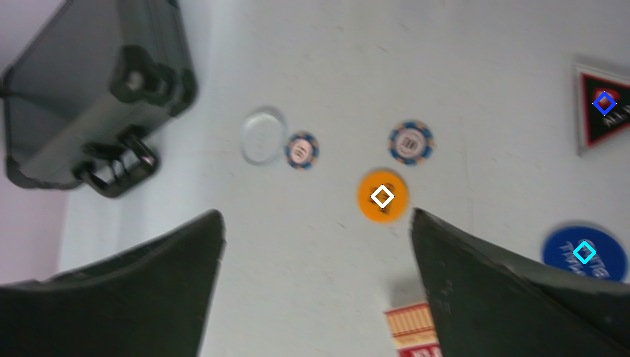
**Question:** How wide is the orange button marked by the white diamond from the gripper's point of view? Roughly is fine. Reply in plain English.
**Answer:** It's about 0.05 m across.

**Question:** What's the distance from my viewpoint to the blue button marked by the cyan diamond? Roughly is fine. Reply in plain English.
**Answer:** About 0.23 m.

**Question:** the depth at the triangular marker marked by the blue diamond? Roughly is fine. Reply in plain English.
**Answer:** Estimated at 0.23 m.

